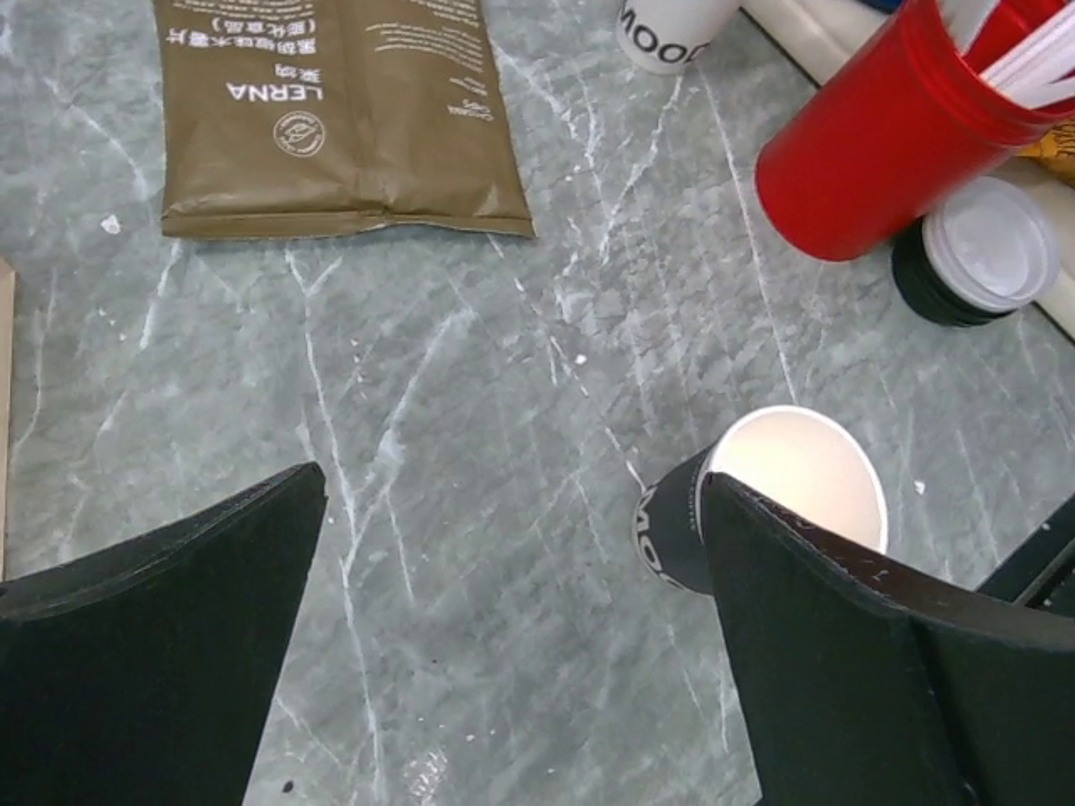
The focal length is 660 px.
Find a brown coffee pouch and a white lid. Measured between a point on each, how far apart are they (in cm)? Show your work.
Brown coffee pouch: pixel (323, 116), depth ~ 34.9 cm
White lid: pixel (991, 239), depth ~ 44.5 cm
Offset across the image ~ 42.8 cm
Depth offset = 44.5 - 34.9 = 9.6 cm
Straight-line distance = sqrt(offset across the image**2 + depth offset**2) = sqrt(42.8**2 + 9.6**2) = 43.9 cm
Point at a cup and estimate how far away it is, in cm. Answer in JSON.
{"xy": [790, 452], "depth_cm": 30.3}
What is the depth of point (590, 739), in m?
0.33
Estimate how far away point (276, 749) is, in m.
0.29
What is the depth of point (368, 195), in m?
0.35
